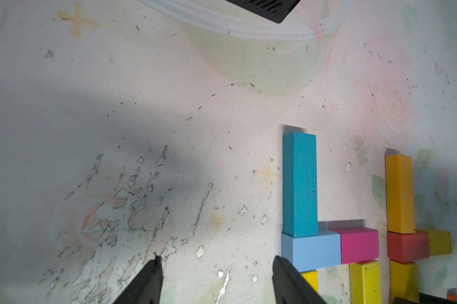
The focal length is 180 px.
Prompt: Where in the image can you see a teal bar? Answer "absent" if you can't see it.
Response: (300,183)

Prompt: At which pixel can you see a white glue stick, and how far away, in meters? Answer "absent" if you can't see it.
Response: absent

